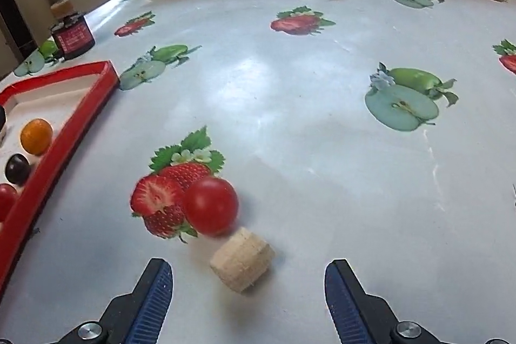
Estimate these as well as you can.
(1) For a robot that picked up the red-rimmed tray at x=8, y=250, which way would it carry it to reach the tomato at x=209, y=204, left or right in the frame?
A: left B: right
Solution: B: right
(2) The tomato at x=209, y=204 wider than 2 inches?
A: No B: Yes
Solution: A: No
